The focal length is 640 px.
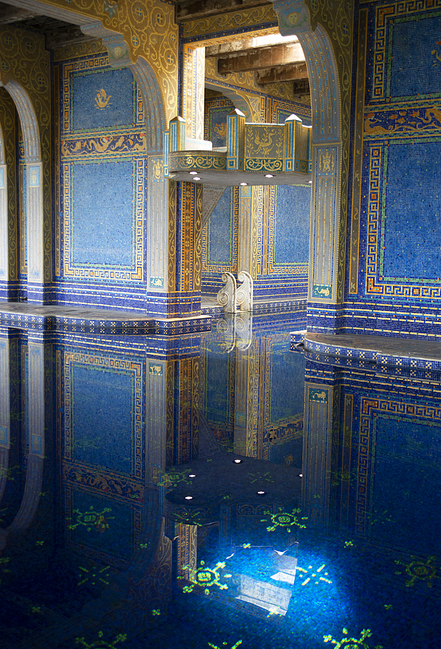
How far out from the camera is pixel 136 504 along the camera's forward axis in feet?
9.75

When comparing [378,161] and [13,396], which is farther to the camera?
[378,161]

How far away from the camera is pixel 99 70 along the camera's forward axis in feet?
33.0

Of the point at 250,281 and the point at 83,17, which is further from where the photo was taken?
the point at 250,281

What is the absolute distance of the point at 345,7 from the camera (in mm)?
7474

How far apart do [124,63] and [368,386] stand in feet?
18.4

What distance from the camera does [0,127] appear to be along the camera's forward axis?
11.1 meters

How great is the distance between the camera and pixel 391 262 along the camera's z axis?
7.69 metres

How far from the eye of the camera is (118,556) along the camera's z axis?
2451 millimetres

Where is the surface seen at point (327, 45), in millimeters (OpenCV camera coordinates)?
(1220, -3190, 7275)

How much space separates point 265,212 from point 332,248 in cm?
511

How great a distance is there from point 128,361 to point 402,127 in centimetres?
423

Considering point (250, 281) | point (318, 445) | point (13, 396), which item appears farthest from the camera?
point (250, 281)

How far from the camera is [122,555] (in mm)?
2463

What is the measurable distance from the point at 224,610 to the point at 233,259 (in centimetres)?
1090

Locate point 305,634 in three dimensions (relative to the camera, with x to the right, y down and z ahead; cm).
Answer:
(27, 97, 198)

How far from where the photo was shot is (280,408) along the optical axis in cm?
492

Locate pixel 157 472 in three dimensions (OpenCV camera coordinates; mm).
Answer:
(-343, 803, 3455)

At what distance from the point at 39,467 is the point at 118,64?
6618mm

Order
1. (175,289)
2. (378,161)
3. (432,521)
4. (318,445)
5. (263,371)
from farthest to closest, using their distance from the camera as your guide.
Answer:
(175,289), (378,161), (263,371), (318,445), (432,521)

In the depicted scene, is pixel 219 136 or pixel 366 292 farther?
pixel 219 136

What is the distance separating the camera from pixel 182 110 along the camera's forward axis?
9176mm

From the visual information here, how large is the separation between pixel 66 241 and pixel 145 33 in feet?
12.3
